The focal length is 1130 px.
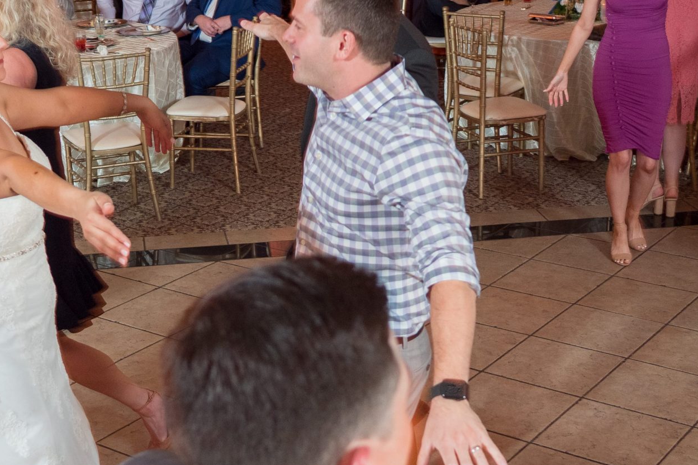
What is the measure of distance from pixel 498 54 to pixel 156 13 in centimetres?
217

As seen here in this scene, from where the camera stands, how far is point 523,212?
5.80m

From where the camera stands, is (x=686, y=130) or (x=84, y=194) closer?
(x=84, y=194)

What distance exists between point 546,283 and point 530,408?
116 cm

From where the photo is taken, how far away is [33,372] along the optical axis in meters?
2.60

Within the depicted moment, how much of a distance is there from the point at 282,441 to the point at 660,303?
3987mm

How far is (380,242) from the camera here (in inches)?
91.4

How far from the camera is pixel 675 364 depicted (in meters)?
4.11

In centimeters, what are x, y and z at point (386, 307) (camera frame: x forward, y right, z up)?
(98, 3, -6)

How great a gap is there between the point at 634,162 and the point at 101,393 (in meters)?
4.13

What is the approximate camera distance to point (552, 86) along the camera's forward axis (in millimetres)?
4926

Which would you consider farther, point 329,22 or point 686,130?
point 686,130

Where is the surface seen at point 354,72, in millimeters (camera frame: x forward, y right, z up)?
(2251, 9, 316)

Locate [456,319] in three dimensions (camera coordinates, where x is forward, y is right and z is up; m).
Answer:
(1.94, 0.18, -0.15)

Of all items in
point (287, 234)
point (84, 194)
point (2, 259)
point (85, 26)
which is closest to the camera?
point (84, 194)

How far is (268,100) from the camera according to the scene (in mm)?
8347

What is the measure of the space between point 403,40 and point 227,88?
176 inches

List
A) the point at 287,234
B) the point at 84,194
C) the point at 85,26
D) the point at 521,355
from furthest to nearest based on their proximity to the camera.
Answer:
the point at 85,26 > the point at 287,234 > the point at 521,355 > the point at 84,194

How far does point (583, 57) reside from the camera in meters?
6.28

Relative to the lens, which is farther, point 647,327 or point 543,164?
point 543,164

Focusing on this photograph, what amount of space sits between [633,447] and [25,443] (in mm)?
1914

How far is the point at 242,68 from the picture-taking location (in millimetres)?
6533

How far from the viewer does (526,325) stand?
14.6ft
